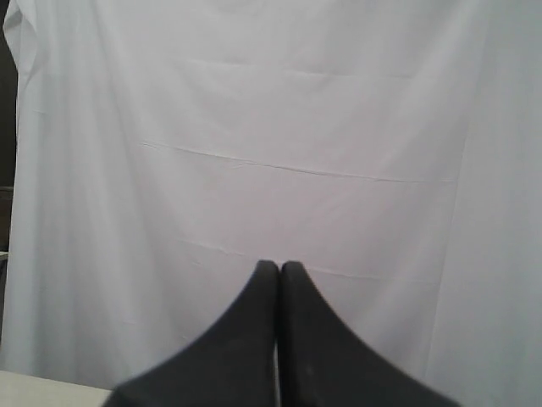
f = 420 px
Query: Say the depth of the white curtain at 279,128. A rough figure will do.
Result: Its depth is about 1.06 m.
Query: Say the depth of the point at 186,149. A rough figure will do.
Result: Its depth is about 1.11 m.
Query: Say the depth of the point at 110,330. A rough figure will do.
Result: Its depth is about 1.19 m.
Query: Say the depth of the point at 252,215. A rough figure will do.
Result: Its depth is about 1.11 m.
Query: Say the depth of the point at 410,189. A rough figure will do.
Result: Its depth is about 1.02 m.
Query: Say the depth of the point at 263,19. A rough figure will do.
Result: Its depth is about 1.00 m.
